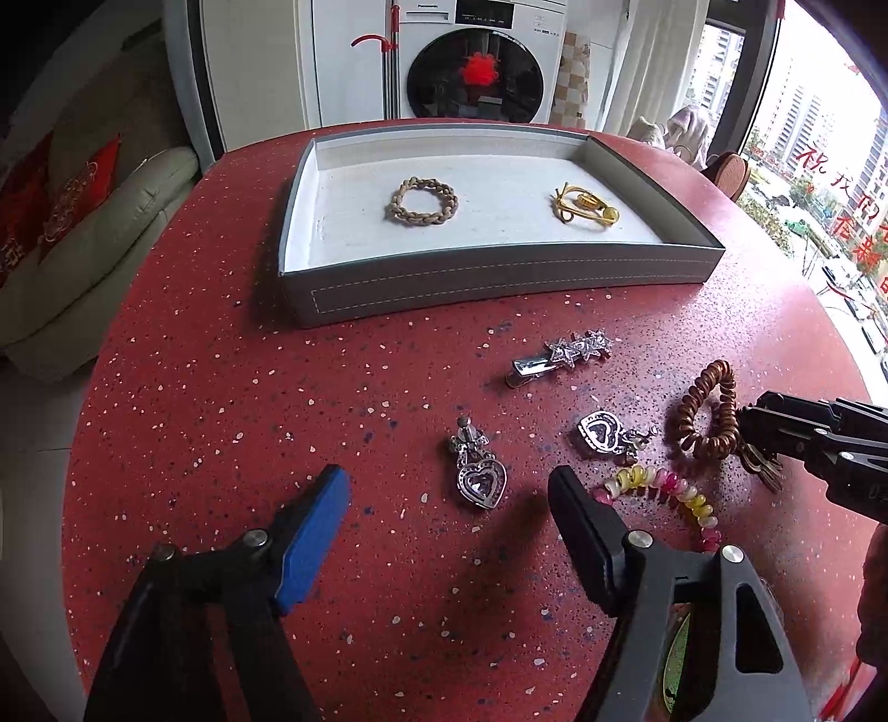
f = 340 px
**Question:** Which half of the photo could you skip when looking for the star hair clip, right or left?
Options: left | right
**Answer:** left

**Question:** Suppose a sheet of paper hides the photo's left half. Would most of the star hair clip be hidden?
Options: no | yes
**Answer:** no

